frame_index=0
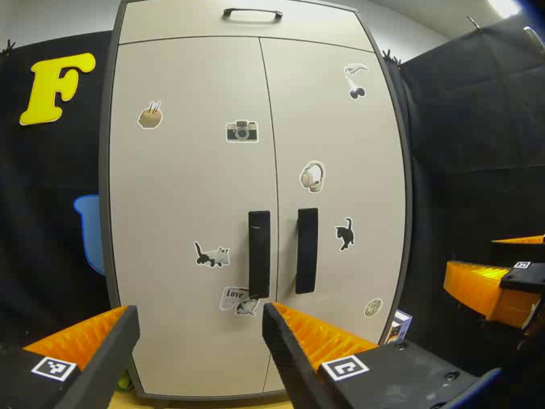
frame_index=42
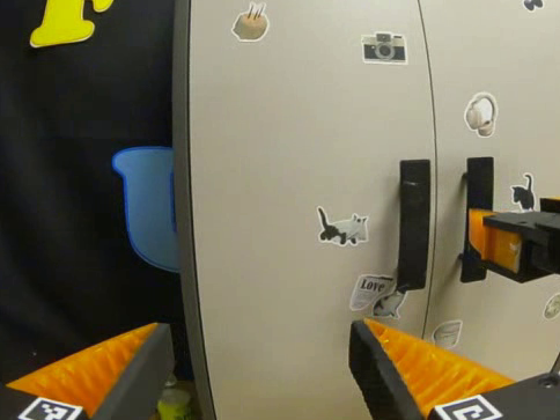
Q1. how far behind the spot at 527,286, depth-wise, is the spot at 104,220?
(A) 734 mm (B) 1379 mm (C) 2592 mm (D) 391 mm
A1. (D)

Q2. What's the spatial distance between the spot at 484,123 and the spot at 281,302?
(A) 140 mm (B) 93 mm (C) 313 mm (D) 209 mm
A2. (C)

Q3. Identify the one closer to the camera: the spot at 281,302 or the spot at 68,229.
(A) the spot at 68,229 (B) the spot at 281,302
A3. (B)

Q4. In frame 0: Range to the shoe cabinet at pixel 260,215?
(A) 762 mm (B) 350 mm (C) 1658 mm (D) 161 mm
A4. (B)

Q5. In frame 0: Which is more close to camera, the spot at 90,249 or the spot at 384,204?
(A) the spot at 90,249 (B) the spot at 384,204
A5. (B)

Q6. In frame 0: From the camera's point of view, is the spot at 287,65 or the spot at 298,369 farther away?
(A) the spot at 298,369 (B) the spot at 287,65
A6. (B)

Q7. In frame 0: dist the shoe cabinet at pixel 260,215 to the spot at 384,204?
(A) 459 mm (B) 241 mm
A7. (B)

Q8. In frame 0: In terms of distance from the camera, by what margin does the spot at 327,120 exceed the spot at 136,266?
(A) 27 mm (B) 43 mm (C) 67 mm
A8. (C)

